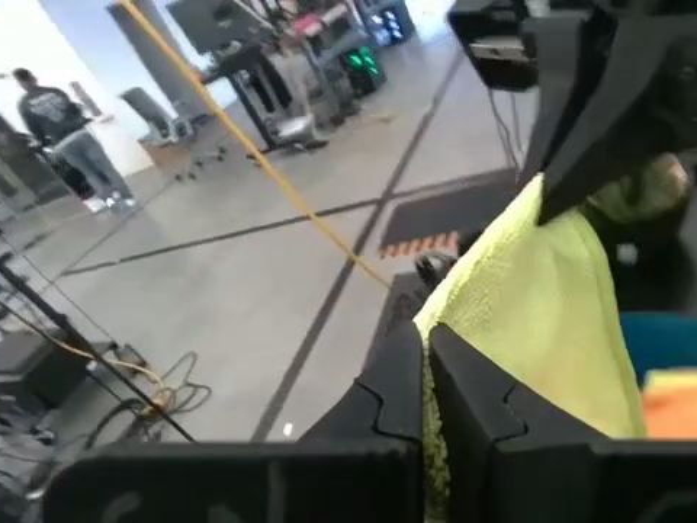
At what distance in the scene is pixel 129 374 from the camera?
8.056ft

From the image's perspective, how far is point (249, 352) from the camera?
2165 mm

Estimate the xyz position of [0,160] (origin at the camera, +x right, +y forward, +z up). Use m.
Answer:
(-3.543, 5.005, 1.029)

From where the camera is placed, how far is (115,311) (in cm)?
326.2

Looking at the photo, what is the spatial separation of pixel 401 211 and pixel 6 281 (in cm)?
214.2

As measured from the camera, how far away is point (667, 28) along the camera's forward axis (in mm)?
151

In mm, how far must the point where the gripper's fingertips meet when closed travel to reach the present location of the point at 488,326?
36

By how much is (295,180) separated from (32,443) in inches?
92.04

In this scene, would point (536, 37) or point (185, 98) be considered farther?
point (185, 98)

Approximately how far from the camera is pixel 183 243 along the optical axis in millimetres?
3749

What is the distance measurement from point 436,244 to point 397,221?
1.306ft

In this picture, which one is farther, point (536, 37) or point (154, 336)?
point (154, 336)

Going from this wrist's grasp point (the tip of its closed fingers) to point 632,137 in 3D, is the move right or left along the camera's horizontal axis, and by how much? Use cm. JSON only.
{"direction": "right", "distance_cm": 9.2}

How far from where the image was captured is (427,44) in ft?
17.312

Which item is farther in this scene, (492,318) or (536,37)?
(536,37)

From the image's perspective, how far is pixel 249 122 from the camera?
470.0cm

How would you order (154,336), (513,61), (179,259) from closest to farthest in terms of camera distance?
(513,61) < (154,336) < (179,259)

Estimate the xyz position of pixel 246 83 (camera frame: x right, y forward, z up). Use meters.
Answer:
(-0.941, 4.420, 1.645)

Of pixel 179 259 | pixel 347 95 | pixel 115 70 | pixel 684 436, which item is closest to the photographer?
pixel 684 436

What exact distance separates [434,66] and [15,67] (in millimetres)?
4260

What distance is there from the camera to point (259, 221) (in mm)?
3387

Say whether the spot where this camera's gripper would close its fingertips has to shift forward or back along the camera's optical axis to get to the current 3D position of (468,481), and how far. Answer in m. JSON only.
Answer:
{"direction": "back", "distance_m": 0.039}

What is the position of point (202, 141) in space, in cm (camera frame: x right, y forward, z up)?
(-171.3, 566.7, 141.2)

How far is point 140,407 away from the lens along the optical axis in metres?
2.178

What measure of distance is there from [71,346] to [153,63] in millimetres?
4290

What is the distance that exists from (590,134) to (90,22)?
6.400 meters

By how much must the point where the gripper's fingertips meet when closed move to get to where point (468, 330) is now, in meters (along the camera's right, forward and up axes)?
(0.016, 0.019, 0.001)
